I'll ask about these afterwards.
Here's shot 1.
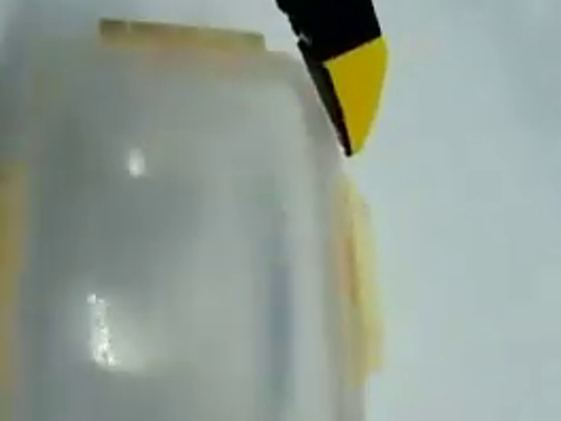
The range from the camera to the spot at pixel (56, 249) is 176 mm.
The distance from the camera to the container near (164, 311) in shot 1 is 184 mm.
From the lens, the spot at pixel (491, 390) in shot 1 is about 228 mm away.
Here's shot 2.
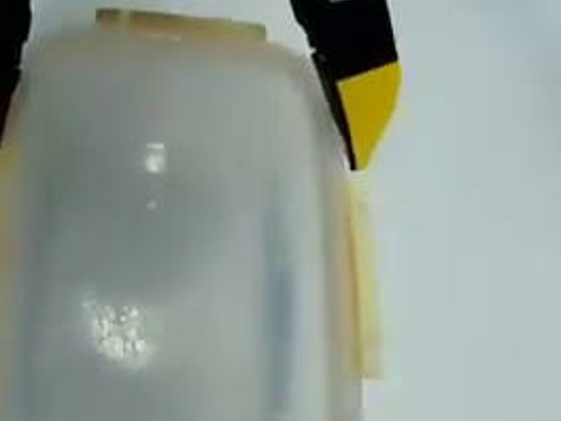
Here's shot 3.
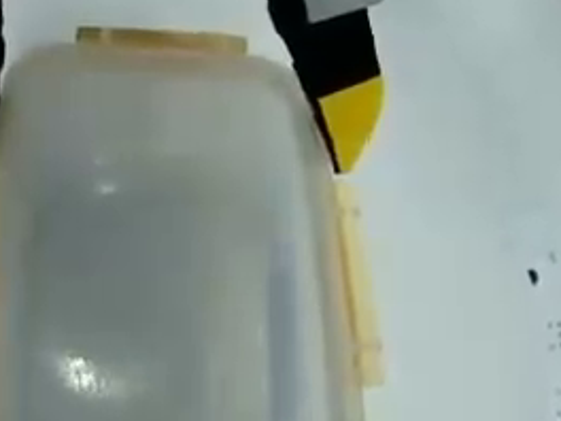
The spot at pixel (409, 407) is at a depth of 195 mm.
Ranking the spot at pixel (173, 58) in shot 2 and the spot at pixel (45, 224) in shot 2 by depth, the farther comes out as the spot at pixel (173, 58) in shot 2.
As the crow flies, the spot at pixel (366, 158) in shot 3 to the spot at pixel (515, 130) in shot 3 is 171 mm.
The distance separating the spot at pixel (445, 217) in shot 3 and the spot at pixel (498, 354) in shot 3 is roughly 83 mm.
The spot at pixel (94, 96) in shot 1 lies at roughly 213 mm from the camera.
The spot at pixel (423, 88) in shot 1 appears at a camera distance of 303 mm.
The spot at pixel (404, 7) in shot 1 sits 343 mm from the camera.
